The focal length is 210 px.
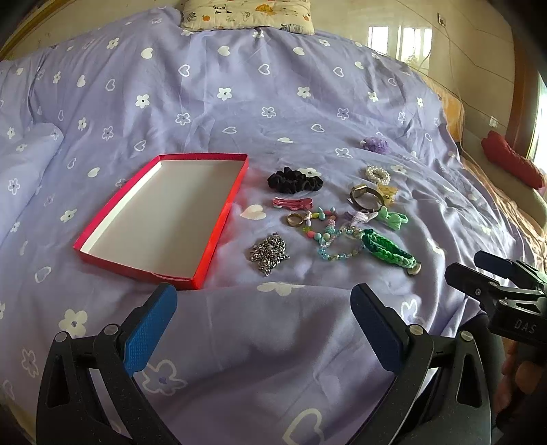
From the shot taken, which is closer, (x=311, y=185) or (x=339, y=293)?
(x=339, y=293)

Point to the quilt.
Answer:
[20, 171]

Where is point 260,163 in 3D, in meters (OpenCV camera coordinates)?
(-0.006, -0.124, 0.412)

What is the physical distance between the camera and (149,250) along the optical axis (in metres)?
0.249

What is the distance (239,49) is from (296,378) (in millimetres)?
732

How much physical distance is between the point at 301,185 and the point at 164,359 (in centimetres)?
29.5

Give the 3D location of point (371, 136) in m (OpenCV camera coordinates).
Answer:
(0.337, -0.281, 0.561)

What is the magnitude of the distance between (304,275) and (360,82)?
26.82 inches

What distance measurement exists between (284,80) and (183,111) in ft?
1.044

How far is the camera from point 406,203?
12.42 inches

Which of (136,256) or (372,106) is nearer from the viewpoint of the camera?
(136,256)

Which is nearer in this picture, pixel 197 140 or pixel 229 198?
pixel 229 198

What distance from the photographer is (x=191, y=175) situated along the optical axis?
38.7cm

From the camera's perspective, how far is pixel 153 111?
46.4 cm

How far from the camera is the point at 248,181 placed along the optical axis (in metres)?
0.368

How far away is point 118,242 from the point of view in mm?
255

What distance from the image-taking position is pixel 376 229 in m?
0.268

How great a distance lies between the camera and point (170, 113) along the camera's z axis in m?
0.484

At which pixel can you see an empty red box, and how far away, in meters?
[164, 219], 0.295 meters
